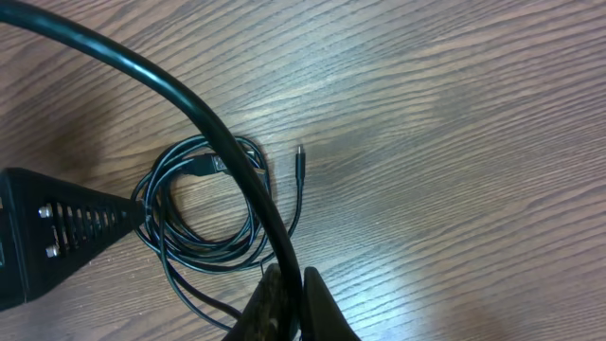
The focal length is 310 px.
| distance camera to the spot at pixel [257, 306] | 0.067m. |
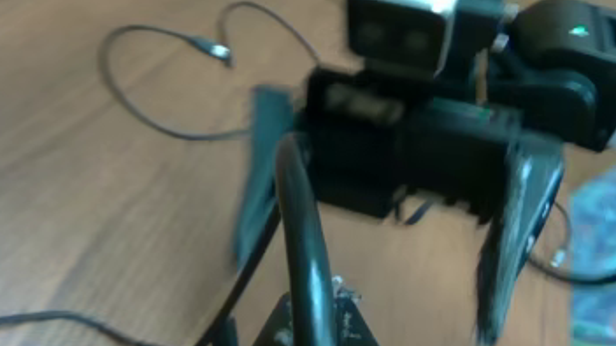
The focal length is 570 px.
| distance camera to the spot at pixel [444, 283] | 0.699m. |
